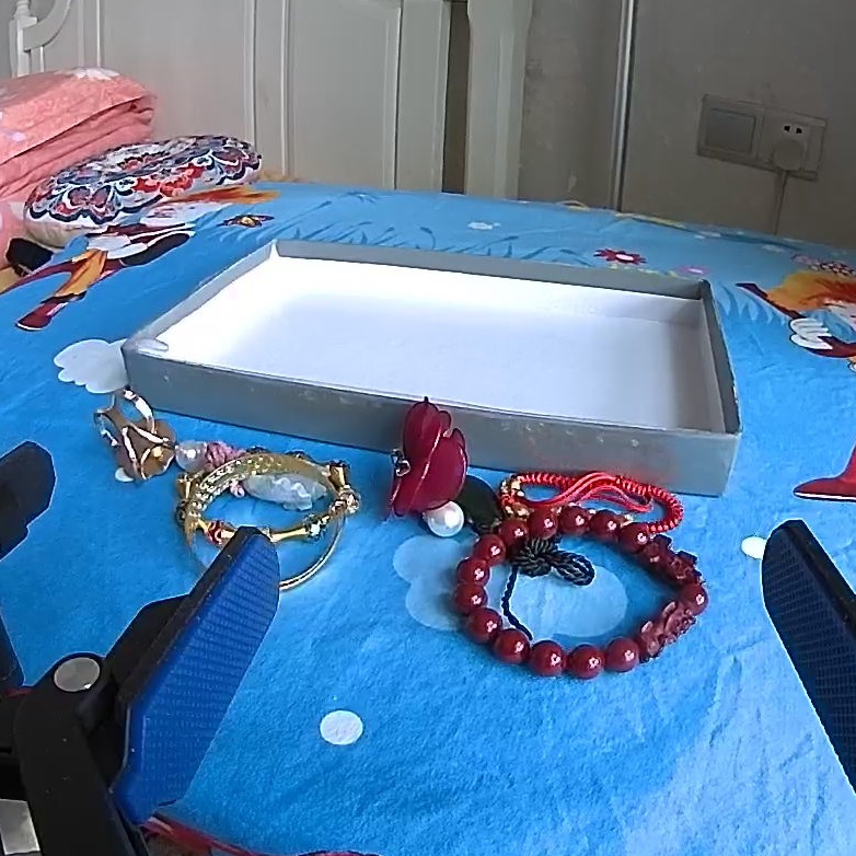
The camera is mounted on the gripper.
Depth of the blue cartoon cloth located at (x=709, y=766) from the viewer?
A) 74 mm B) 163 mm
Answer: B) 163 mm
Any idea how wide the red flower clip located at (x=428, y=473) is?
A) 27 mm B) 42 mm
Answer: A) 27 mm
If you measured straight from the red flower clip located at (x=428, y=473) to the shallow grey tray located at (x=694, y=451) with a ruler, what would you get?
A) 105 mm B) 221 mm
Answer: A) 105 mm
